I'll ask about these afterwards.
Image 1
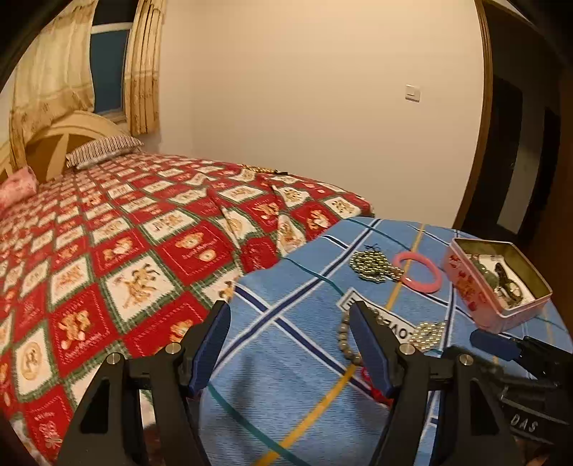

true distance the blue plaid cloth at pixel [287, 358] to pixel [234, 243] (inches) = 7.1
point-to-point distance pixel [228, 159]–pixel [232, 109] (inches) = 18.4
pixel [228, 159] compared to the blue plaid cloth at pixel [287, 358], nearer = blue plaid cloth at pixel [287, 358]
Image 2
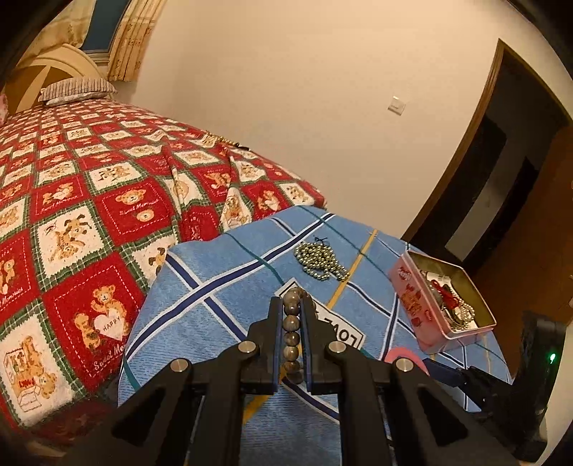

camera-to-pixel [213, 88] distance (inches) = 52.3
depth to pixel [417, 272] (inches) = 10.3
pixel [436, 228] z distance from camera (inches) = 98.1
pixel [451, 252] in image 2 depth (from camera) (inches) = 100.2
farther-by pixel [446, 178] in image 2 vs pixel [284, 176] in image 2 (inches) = 21.7
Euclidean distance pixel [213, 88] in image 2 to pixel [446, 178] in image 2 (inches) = 69.8
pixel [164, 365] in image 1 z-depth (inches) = 2.4
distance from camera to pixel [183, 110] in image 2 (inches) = 59.6
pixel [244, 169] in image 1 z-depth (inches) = 23.7
